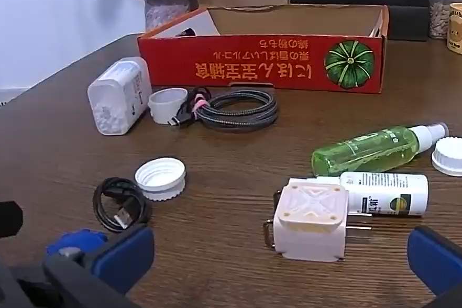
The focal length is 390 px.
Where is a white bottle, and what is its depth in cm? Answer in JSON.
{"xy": [373, 191], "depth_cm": 25.1}
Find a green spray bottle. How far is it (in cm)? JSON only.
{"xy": [387, 149], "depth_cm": 29.3}
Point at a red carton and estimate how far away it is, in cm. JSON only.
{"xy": [288, 45], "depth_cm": 45.0}
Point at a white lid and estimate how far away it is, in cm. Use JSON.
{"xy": [454, 156], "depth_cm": 29.5}
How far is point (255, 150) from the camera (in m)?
0.356
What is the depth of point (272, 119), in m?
0.398
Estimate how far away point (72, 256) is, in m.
0.084
